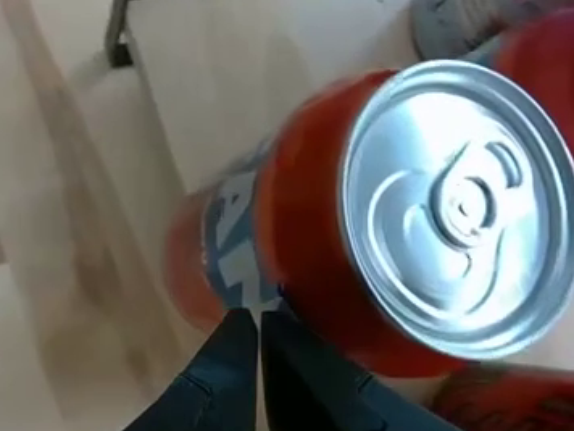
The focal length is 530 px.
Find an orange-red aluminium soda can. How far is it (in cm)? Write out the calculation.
Pixel: (400, 217)
Opposite edges: (335, 85), (408, 375)
Apparent size = sqrt((408 - 335)^2 + (375 - 85)^2) = 299 px
True size ≈ 5.6 cm
Depth = focal length * true size / apparent size = 530 * 5.6 / 299 = 9.9 cm
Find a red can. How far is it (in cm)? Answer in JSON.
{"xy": [500, 399], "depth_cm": 19.1}
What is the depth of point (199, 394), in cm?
6.9
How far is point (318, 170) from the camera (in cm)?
9.1
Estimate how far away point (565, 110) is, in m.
0.11
